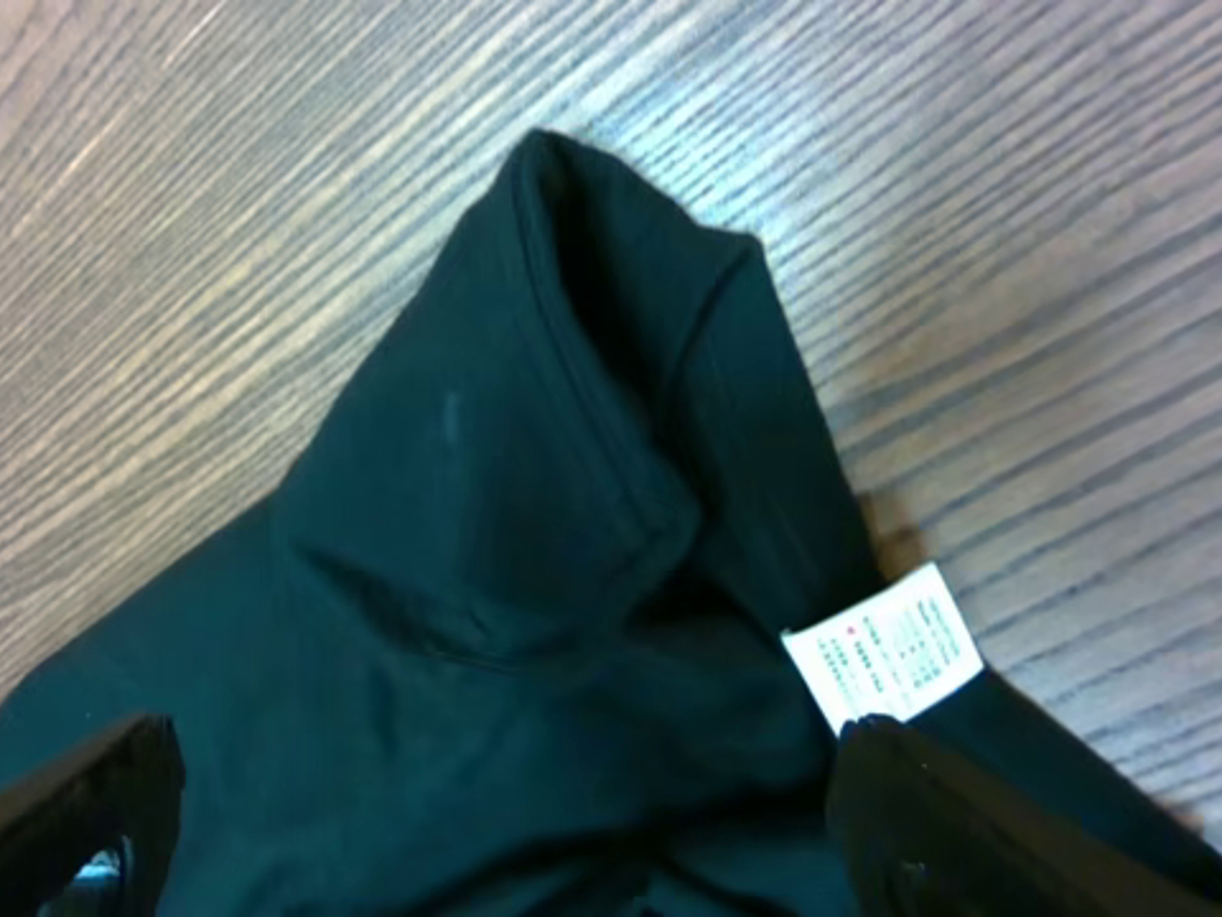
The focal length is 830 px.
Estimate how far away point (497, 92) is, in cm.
19.5
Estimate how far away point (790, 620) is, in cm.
18.5
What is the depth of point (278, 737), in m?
0.241
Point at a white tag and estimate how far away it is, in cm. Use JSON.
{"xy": [889, 653], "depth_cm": 17.7}
